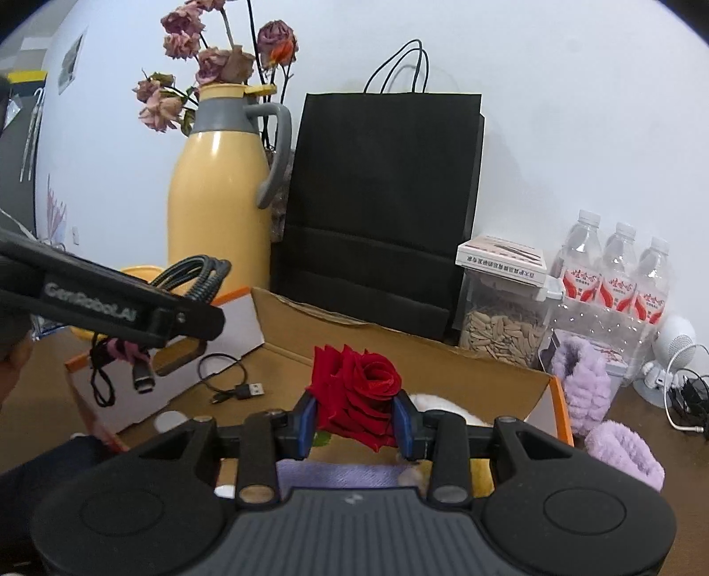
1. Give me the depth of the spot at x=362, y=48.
About 16.4in.
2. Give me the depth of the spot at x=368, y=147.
About 15.0in.
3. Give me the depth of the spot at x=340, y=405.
About 4.8in.
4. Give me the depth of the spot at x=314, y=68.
About 18.1in.
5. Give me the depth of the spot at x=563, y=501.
About 1.8in.
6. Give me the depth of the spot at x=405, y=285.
About 16.0in.
